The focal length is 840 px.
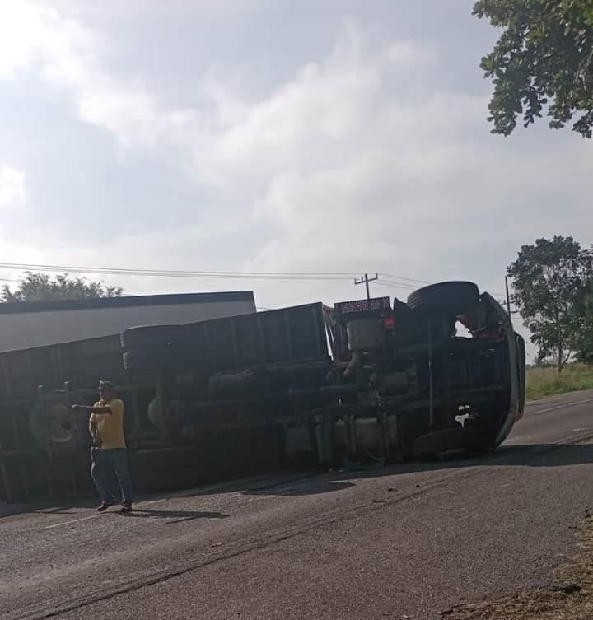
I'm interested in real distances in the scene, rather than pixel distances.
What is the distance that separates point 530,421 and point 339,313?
9.31 metres

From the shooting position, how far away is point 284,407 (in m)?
12.7

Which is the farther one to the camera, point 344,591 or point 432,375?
point 432,375

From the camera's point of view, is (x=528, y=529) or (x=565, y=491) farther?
(x=565, y=491)

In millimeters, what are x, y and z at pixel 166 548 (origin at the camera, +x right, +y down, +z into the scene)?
(-1076, 1981, 6969)

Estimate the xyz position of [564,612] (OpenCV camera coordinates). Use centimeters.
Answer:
(147, 166, 461)

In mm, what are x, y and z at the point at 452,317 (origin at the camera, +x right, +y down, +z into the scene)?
(2256, 107, 12141)

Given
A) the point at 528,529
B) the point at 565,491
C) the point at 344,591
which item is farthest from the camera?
the point at 565,491

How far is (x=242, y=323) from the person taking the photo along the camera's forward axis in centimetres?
1296

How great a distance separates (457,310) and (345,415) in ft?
7.29

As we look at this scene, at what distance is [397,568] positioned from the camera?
573 cm

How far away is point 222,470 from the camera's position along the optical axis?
41.6 ft

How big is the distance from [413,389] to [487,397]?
104cm

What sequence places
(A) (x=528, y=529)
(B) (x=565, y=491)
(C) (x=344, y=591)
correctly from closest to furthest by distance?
1. (C) (x=344, y=591)
2. (A) (x=528, y=529)
3. (B) (x=565, y=491)

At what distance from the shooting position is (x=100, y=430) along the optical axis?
10.4m

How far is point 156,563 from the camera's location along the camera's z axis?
252 inches

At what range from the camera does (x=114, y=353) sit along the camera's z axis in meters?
13.1

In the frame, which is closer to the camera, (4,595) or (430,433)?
(4,595)

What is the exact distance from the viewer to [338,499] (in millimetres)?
8852

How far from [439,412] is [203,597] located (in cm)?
708

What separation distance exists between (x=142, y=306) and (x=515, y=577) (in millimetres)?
21907

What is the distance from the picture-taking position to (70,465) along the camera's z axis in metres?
13.0

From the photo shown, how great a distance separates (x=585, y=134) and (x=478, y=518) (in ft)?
11.8
